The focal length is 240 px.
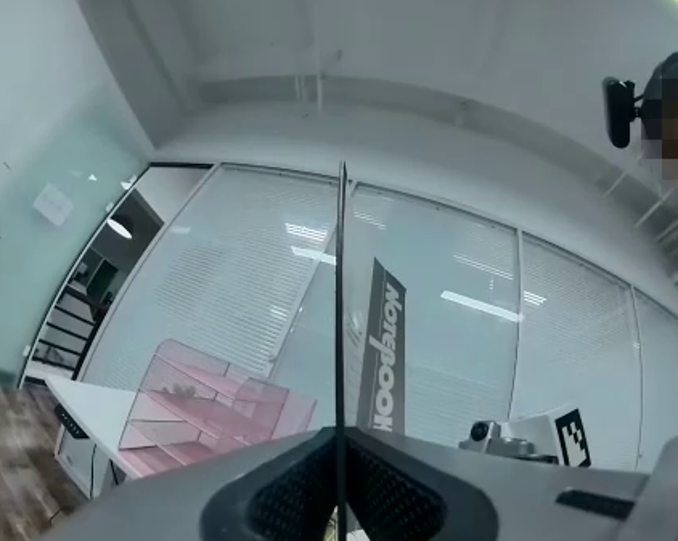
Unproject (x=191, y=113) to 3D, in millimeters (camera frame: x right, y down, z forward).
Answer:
(-1572, -1764, 2205)

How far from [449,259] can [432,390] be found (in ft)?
2.164

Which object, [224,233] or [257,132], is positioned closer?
[224,233]

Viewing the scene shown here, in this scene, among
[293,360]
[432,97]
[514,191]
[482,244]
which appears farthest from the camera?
[432,97]

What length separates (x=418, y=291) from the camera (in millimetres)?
1117

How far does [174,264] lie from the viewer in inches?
49.34

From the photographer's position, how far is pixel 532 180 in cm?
150.3

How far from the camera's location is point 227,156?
1.707 m

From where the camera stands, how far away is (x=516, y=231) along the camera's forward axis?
4.155 ft

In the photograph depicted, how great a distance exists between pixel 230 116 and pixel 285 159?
109.3 centimetres

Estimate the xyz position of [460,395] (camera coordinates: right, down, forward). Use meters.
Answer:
(0.510, 0.510, 0.866)

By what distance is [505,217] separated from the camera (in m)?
1.315

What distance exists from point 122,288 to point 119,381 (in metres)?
0.566

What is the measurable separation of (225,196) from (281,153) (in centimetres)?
51.1

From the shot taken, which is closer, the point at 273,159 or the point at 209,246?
the point at 209,246

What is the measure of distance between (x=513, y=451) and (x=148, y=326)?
1481 millimetres

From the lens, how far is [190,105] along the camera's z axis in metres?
2.136

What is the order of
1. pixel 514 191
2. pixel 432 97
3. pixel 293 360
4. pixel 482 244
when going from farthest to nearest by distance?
pixel 432 97 > pixel 514 191 > pixel 482 244 > pixel 293 360

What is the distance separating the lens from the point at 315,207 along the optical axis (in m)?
1.421

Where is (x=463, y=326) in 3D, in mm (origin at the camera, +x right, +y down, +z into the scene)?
(570, 247, 1017)

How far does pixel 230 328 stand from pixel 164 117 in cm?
230.7

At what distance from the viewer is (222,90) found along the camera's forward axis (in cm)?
217.0

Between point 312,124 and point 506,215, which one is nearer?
point 506,215
